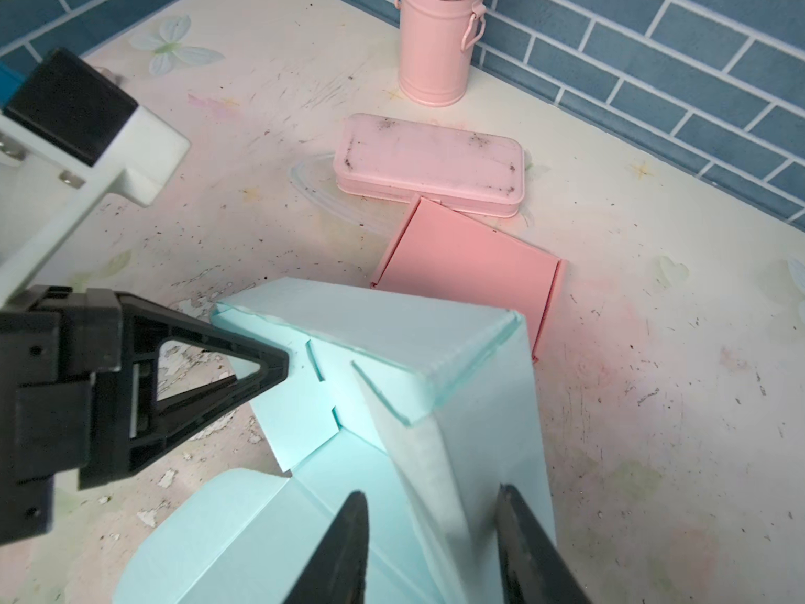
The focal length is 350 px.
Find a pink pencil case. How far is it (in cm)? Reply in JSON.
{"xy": [399, 160], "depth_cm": 37.7}
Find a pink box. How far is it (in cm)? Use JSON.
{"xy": [448, 257], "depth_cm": 32.1}
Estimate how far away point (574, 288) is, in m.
0.373
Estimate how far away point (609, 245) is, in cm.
40.1
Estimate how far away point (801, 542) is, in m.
0.299
